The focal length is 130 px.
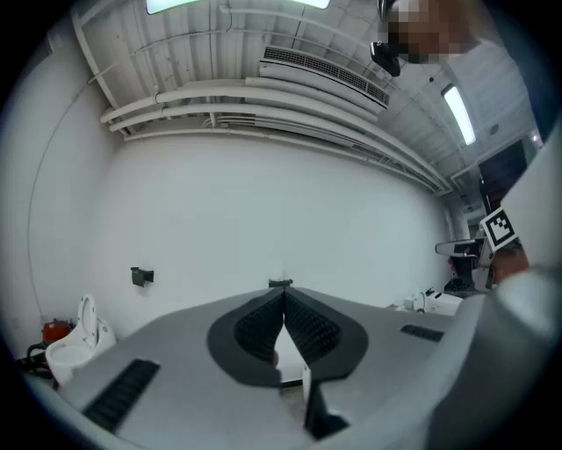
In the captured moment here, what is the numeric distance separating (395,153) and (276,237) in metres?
1.813

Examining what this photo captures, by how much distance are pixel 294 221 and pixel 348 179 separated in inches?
33.66

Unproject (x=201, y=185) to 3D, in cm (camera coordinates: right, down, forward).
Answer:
(-67.1, -33.2, 99.4)

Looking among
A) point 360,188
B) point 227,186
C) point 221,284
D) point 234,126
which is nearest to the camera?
point 221,284

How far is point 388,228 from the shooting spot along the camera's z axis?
1.332m

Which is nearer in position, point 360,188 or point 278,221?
point 278,221

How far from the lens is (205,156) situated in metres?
1.067

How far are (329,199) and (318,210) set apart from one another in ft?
0.606

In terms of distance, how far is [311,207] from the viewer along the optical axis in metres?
1.155

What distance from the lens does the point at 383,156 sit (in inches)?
57.71

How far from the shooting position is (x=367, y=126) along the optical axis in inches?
38.91

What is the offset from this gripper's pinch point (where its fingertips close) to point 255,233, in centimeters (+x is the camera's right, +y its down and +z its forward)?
(-20.6, 1.6, 88.3)

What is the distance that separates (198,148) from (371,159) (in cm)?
200.2

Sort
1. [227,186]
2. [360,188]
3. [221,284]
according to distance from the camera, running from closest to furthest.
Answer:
[221,284], [227,186], [360,188]

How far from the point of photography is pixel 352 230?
1.197m

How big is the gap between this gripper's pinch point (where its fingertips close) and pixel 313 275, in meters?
0.996

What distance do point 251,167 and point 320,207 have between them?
0.728 metres

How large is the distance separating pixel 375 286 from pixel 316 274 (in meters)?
0.715

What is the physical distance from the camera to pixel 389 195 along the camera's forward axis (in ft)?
4.902

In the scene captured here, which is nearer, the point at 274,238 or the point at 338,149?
the point at 274,238

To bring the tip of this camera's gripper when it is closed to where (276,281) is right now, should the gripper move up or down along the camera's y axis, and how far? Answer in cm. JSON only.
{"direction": "down", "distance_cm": 36.0}

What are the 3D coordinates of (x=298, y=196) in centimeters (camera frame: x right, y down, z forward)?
(15.2, -24.9, 115.6)

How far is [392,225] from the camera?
53.68 inches

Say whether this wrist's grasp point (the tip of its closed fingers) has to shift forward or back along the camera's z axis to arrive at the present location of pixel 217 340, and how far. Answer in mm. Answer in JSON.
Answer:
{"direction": "back", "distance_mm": 66}

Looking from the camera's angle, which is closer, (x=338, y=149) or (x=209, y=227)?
(x=209, y=227)

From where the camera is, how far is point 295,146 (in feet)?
4.325

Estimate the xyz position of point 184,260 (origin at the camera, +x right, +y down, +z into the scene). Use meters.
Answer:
(-0.705, 0.267, 0.827)
